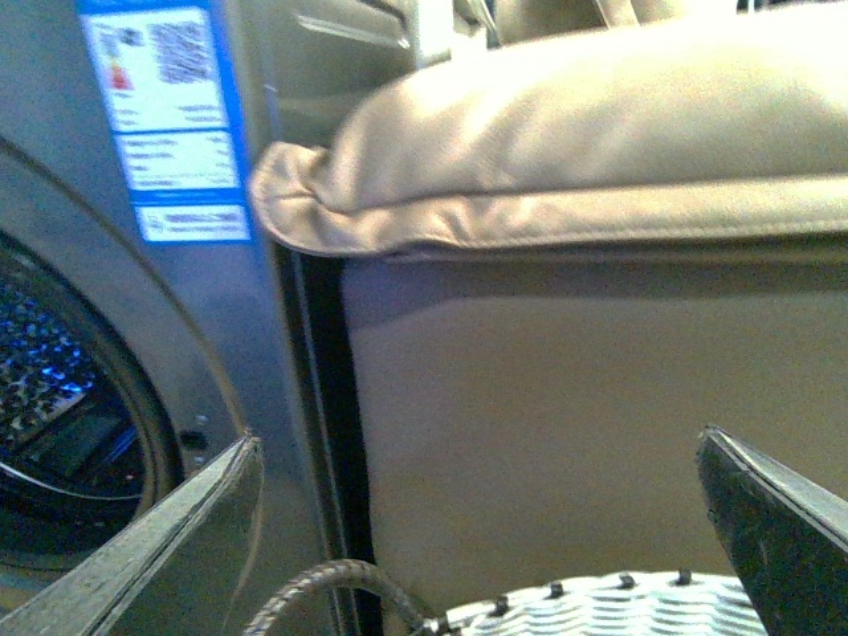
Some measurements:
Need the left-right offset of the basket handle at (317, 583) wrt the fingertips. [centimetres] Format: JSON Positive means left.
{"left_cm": 5.5}
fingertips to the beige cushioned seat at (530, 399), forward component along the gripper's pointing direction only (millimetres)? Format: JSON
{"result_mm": 184}
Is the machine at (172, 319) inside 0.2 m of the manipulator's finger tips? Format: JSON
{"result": false}
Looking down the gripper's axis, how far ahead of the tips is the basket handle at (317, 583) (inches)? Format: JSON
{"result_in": 2.5}
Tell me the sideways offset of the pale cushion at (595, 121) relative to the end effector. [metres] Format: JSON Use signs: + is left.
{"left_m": -0.074}
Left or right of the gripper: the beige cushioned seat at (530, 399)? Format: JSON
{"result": "right"}
